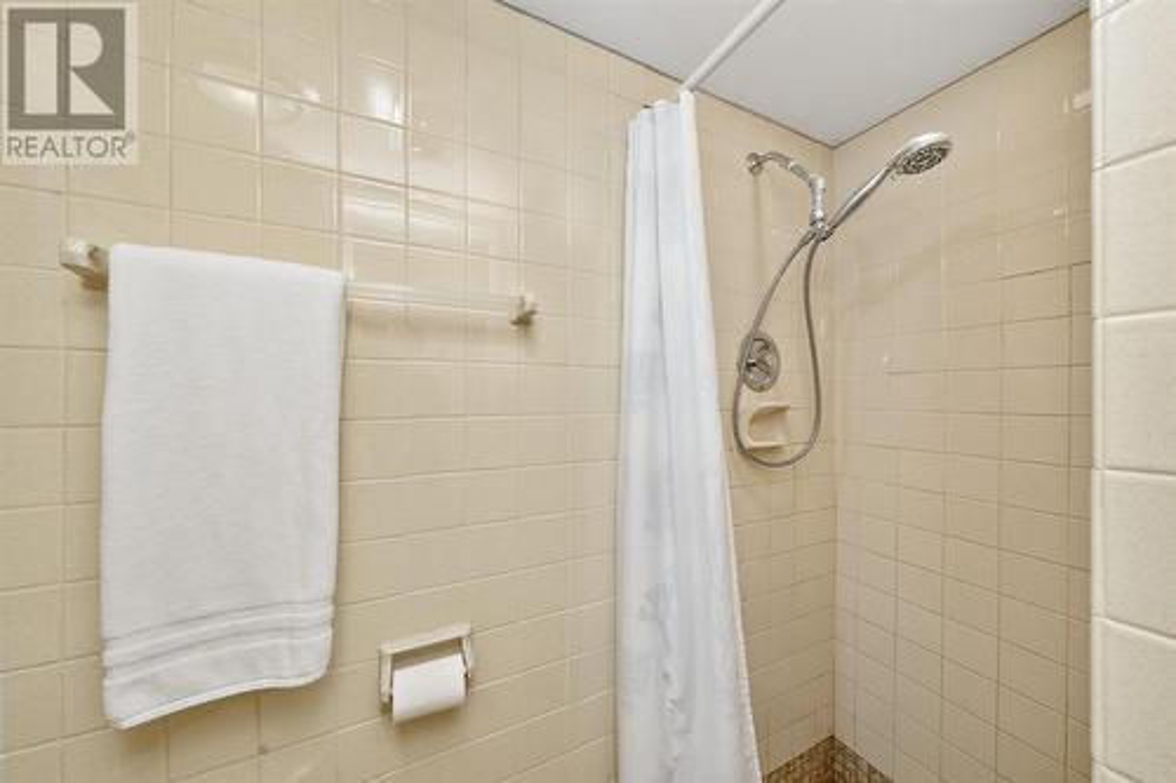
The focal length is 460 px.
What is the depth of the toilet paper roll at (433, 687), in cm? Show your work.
Endpoints: (391, 698), (467, 677)
Actual size ~ 14.4 cm
Apparent size = sqrt((467 - 391)**2 + (698 - 677)**2) = 79 px
Distance = focal length * actual size / apparent size = 460 * 14.4 / 79 = 83.8 cm
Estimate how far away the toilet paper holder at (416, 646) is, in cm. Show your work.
Endpoints: (378, 676), (472, 650)
Actual size ~ 18.3 cm
Apparent size = sqrt((472 - 378)**2 + (676 - 650)**2) = 98 px
Distance = focal length * actual size / apparent size = 460 * 18.3 / 98 = 85.9 cm
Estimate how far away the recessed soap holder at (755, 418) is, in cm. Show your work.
Endpoints: (741, 440), (786, 440)
Actual size ~ 12.9 cm
Apparent size = 786 - 741 = 45 px
Distance = focal length * actual size / apparent size = 460 * 12.9 / 45 = 131.9 cm
